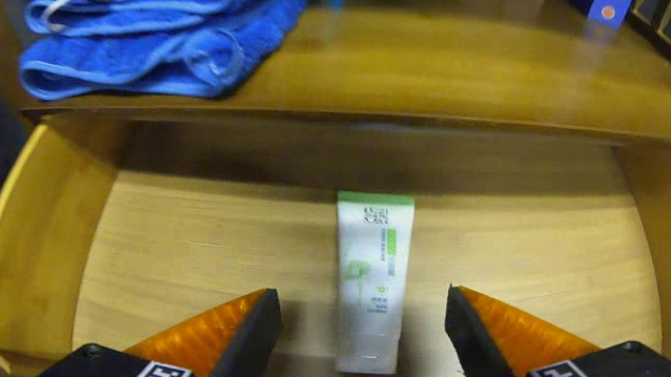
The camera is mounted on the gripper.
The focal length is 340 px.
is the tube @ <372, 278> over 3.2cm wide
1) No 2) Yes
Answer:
2
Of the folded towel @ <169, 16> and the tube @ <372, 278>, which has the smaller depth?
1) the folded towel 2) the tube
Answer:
1
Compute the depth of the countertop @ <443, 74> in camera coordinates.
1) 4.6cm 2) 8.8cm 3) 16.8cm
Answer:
3
